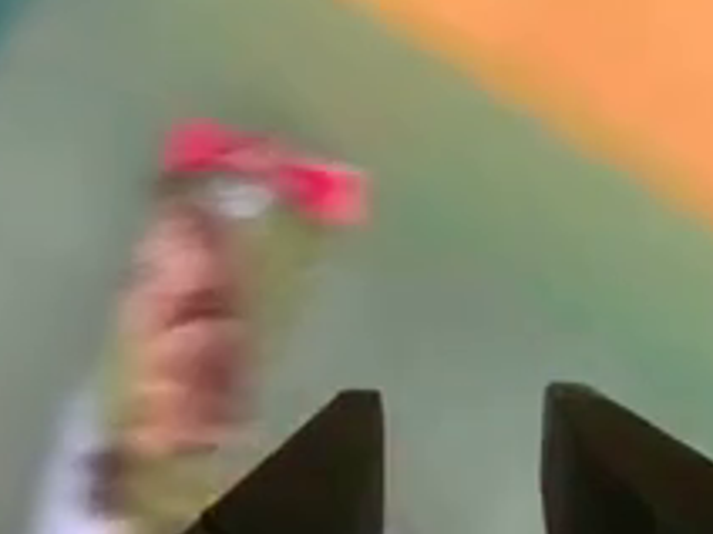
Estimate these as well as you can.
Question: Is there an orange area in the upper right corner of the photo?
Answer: Yes, there is.

Question: Find the depth of the point at (301, 146). [centimetres]
Answer: 23.2 centimetres

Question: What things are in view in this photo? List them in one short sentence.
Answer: A blurry hand, a yellowish-green item with a bright pink-red end, two dark gripper fingers, a grey-green surface and an orange area.

Question: Which is the far one, the point at (667, 263) or the point near (173, 361)?
Answer: the point at (667, 263)

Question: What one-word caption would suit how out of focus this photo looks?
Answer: Blurry

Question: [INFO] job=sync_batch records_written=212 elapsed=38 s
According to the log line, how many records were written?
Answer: 212 records

